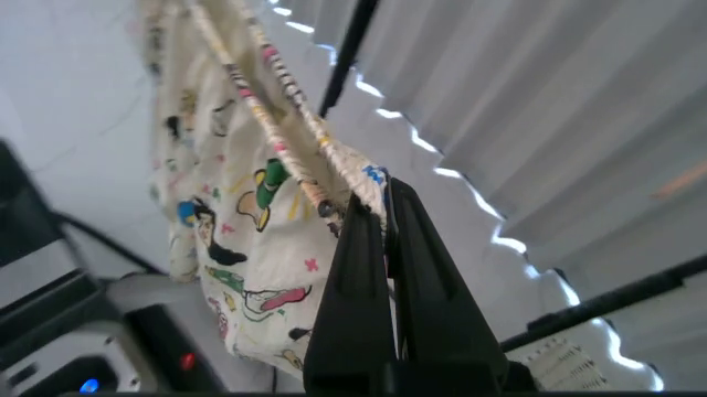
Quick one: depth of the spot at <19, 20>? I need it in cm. 127.7 centimeters.
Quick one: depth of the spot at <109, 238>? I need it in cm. 97.6 centimeters.
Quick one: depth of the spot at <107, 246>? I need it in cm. 96.2 centimeters.
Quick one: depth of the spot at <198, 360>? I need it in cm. 67.4 centimeters.
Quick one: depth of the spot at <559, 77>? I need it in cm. 117.1 centimeters.
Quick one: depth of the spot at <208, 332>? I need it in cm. 70.6 centimeters.
